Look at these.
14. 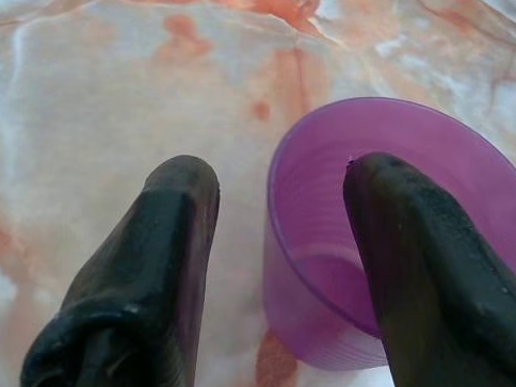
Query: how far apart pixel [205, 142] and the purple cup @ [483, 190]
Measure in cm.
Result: 13.3 centimeters
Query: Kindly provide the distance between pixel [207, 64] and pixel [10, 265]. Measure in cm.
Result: 14.8 centimeters
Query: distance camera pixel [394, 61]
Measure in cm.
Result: 28.0 centimeters
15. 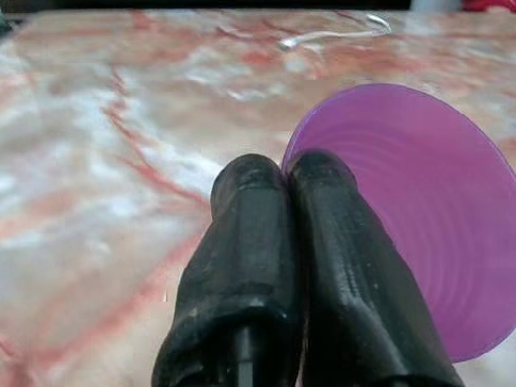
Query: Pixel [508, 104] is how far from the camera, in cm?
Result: 46.6 centimeters
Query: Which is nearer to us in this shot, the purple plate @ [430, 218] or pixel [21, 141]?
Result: the purple plate @ [430, 218]
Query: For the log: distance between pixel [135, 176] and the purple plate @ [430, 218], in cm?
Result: 24.5 centimeters
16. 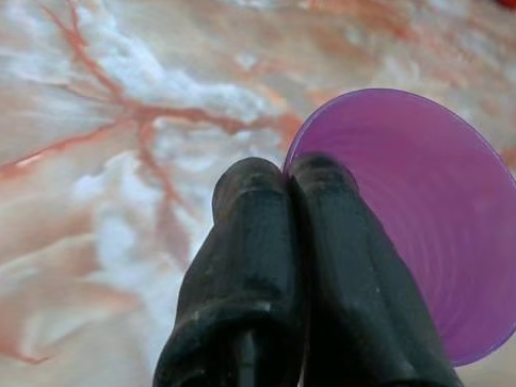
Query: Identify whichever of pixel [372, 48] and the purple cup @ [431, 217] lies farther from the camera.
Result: pixel [372, 48]
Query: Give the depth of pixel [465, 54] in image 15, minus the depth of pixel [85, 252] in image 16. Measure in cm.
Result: 39.2 centimeters
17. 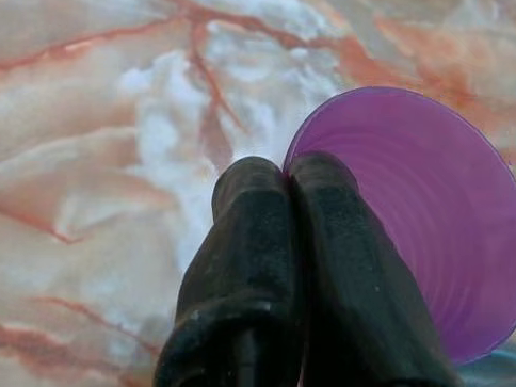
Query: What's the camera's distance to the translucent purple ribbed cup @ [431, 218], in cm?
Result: 14.5 centimeters
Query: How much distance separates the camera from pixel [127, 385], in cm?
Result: 15.6 centimeters
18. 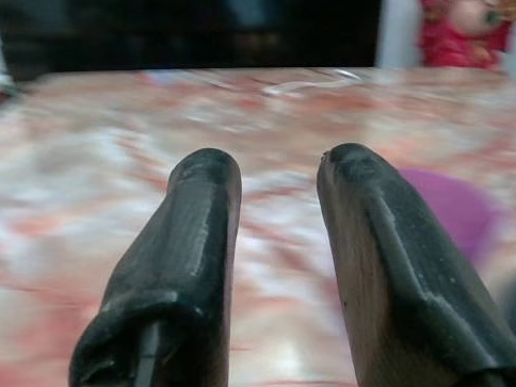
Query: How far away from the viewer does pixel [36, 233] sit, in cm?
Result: 32.8 centimeters
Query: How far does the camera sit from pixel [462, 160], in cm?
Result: 46.6 centimeters
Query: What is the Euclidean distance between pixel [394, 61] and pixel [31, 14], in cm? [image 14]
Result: 22.2 centimeters
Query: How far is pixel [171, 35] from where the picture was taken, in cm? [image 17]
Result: 24.8 centimeters
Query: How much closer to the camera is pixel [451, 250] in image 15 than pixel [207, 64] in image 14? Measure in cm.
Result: 11.2 centimeters
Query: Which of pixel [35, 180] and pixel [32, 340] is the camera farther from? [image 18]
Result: pixel [35, 180]
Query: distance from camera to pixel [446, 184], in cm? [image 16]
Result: 14.2 centimeters
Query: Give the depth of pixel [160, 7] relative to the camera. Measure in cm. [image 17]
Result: 25.6 centimeters
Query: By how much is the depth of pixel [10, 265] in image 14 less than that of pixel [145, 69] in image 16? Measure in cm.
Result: 13.3 centimeters
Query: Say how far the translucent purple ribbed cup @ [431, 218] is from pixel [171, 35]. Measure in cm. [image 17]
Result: 17.9 centimeters
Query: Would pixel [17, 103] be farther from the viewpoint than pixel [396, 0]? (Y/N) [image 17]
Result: N
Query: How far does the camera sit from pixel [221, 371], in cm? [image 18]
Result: 7.4 centimeters
